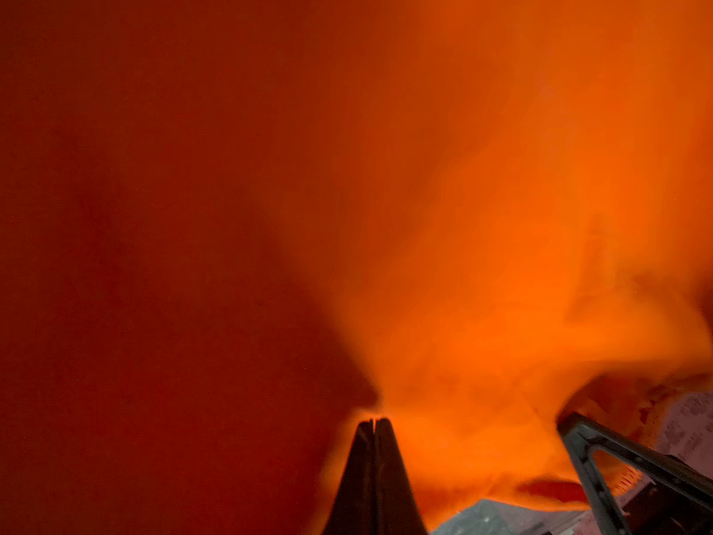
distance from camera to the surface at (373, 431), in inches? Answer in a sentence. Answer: The surface at (373, 431) sits 3.4 inches from the camera.
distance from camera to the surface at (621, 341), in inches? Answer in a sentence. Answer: The surface at (621, 341) sits 5.5 inches from the camera.
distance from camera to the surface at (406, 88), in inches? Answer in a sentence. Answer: The surface at (406, 88) sits 2.5 inches from the camera.
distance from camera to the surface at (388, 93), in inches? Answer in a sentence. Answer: The surface at (388, 93) sits 2.5 inches from the camera.
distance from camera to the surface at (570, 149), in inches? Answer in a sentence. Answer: The surface at (570, 149) sits 3.3 inches from the camera.
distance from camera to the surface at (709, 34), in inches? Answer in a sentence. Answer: The surface at (709, 34) sits 3.4 inches from the camera.
